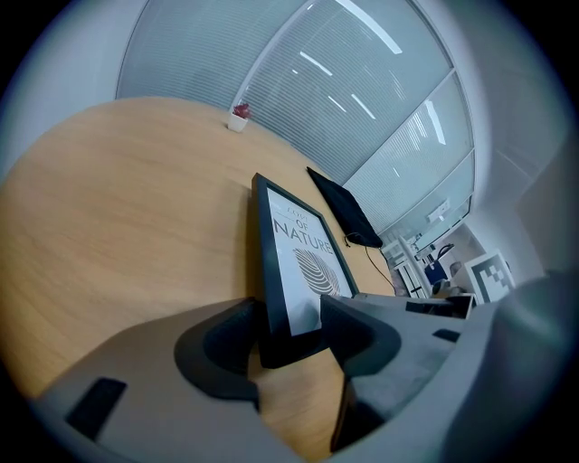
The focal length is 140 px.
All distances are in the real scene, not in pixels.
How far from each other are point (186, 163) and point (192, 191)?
6.4cm

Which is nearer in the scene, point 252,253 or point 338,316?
point 338,316

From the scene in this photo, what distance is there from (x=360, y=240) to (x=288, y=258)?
0.272 m

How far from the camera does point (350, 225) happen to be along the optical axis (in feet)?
1.061

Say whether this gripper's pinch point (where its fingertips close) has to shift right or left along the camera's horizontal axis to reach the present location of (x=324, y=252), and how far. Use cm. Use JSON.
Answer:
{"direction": "right", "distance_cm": 3.0}

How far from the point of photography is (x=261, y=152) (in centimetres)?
34.1

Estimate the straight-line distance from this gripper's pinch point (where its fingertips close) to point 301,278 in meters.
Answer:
0.014

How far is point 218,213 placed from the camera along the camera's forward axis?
0.456ft

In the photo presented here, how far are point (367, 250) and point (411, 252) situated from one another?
135.9cm

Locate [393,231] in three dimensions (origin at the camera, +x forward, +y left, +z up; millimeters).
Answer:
(1861, -1659, 9)

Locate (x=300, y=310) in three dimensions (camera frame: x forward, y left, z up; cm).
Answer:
(9.6, -0.9, -6.1)

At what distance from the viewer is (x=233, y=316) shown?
0.213ft

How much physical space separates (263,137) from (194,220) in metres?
0.506

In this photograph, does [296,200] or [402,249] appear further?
[402,249]

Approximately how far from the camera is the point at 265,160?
319mm

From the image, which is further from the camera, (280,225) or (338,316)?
(280,225)

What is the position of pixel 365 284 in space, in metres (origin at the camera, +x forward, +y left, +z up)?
(0.233, -0.147, -0.102)

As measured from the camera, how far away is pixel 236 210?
0.159 meters

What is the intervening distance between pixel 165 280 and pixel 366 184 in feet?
5.099

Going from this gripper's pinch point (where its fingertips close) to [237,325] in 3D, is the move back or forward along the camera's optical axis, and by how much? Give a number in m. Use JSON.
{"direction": "back", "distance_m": 0.044}

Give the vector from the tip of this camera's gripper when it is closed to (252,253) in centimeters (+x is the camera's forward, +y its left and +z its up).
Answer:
(2.5, 4.5, 3.1)

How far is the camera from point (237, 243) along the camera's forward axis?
132 millimetres

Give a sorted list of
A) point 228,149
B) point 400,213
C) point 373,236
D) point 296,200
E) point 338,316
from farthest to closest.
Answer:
1. point 400,213
2. point 373,236
3. point 228,149
4. point 296,200
5. point 338,316

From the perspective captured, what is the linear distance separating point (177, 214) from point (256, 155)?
10.65 inches

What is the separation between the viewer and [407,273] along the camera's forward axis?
2977mm

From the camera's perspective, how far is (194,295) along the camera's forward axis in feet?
0.268

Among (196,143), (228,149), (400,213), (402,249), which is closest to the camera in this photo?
(196,143)
